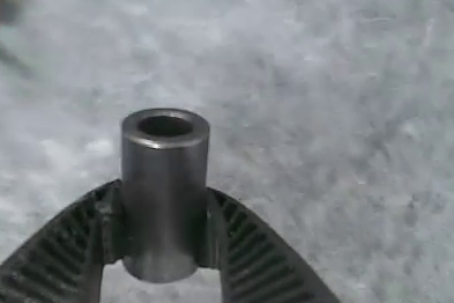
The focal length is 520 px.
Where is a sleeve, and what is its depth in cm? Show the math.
Pixel: (163, 157)
Edge pixels: (165, 108), (165, 282)
Apparent size = 282 - 108 = 174 px
True size ≈ 4.0 cm
Depth = focal length · true size / apparent size = 520 · 4.0 / 174 = 12.0 cm
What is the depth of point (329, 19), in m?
0.166
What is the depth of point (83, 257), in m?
0.099
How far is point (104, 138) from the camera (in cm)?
16.0
